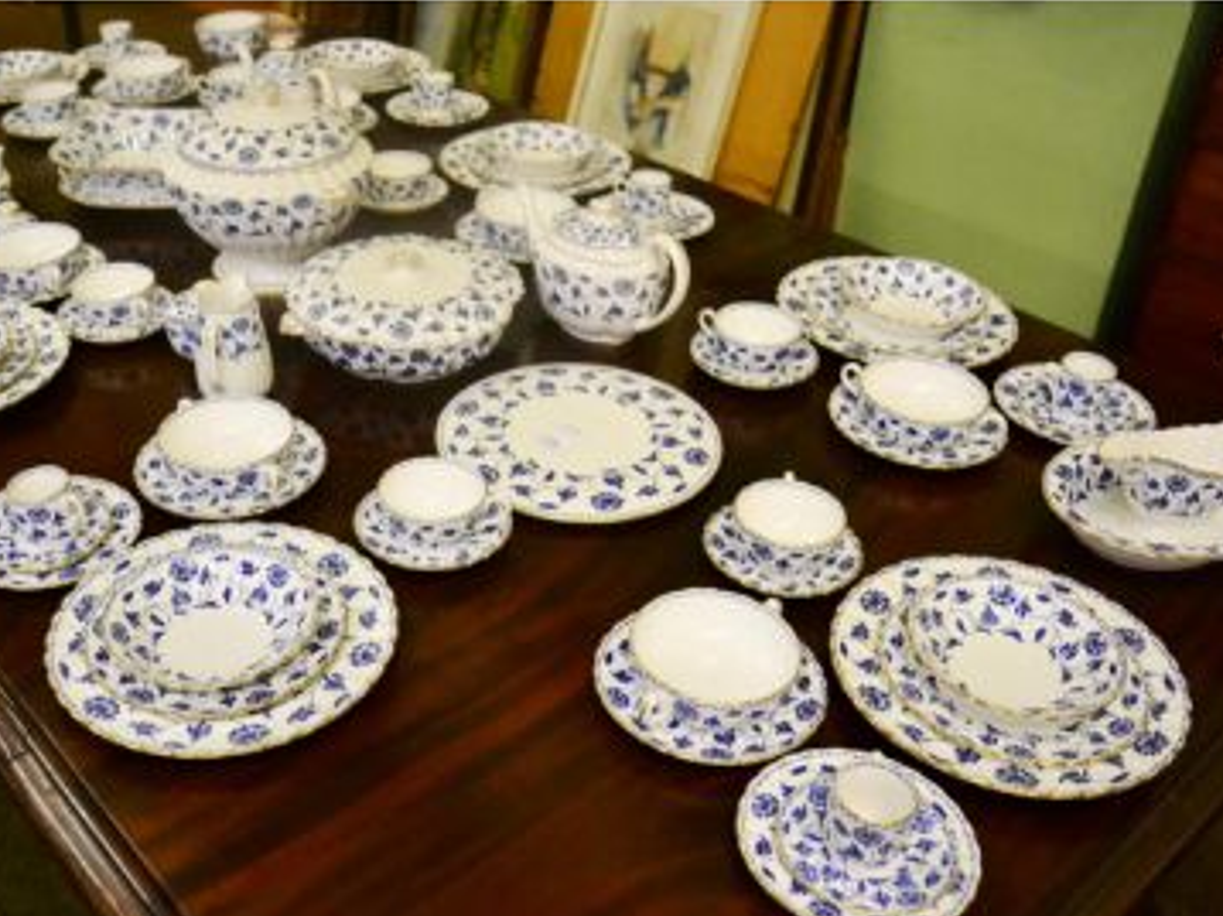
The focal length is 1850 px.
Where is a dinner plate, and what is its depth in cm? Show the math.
Location: (992, 743)
Edge pixels: (831, 637), (1180, 750)
Size in pixels = √((1180 − 831)² + (750 − 637)²) = 367 px
Physical size ≈ 27.5 cm
Distance = focal length × physical size / size in pixels = 1850 × 27.5 / 367 = 138.6 cm
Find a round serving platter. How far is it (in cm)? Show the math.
Location: (582, 442)
Edge pixels: (438, 425), (719, 456)
Size in pixels = √((719 − 438)² + (456 − 425)²) = 283 px
Physical size ≈ 25.6 cm
Distance = focal length × physical size / size in pixels = 1850 × 25.6 / 283 = 167.3 cm
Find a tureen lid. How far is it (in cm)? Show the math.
Location: (404, 292)
Edge pixels: (285, 292), (520, 288)
Size in pixels = √((520 − 285)² + (292 − 288)²) = 235 px
Physical size ≈ 22.2 cm
Distance = focal length × physical size / size in pixels = 1850 × 22.2 / 235 = 174.8 cm
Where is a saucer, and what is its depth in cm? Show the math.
Location: (842, 883)
Edge pixels: (739, 811), (971, 897)
Size in pixels = √((971 − 739)² + (897 − 811)²) = 247 px
Physical size ≈ 17.2 cm
Distance = focal length × physical size / size in pixels = 1850 × 17.2 / 247 = 128.8 cm
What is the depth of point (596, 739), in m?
1.392
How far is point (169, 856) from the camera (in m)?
1.304
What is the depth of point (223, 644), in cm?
144.8
